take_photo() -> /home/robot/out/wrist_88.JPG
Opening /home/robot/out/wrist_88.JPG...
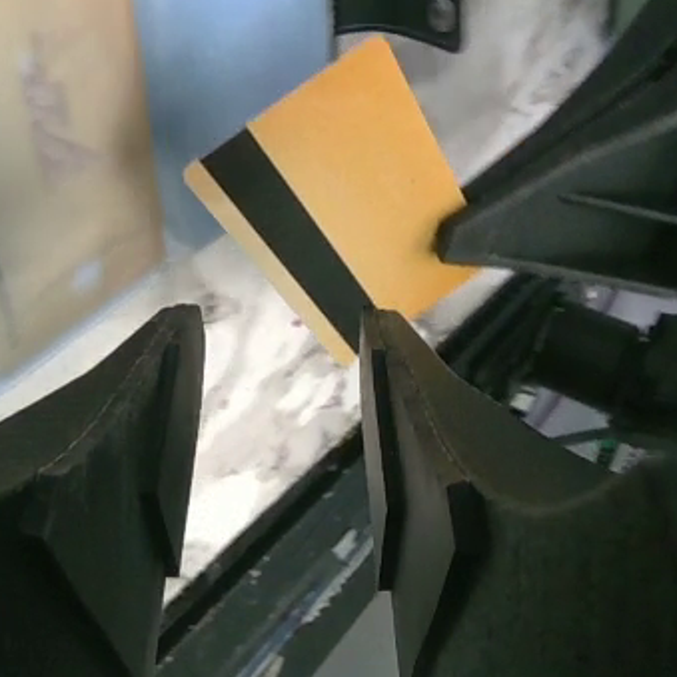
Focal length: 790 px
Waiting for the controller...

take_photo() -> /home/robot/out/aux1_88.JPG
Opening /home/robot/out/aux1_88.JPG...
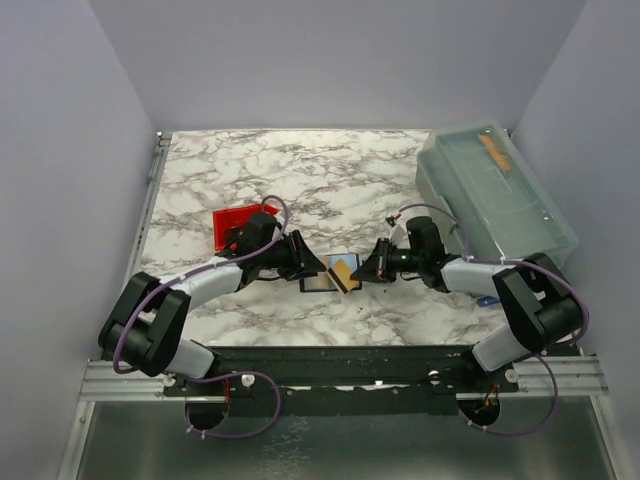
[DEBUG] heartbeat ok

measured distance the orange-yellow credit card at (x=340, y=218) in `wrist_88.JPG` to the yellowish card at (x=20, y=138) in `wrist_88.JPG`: 0.076 metres.
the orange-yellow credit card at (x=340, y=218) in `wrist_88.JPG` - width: 0.052 metres.
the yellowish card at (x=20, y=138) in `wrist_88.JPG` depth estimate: 0.152 metres.
